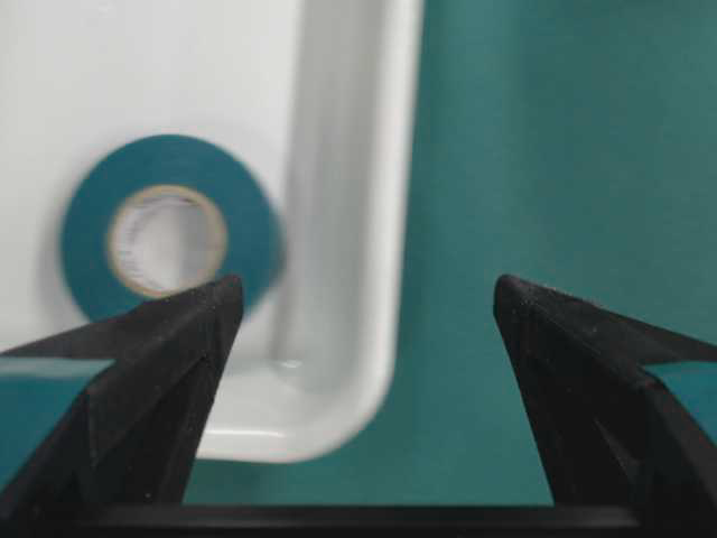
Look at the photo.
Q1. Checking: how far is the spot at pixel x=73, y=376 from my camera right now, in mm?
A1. Around 92 millimeters.

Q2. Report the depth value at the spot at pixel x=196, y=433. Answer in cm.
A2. That's 13.9 centimeters.

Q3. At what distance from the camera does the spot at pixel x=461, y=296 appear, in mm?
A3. Estimated at 239 millimeters.

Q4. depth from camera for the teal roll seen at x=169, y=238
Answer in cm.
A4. 24.0 centimeters.

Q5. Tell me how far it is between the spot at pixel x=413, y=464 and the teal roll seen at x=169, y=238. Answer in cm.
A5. ~11.1 centimeters

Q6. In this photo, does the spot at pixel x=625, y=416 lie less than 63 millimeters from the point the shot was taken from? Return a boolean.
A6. False

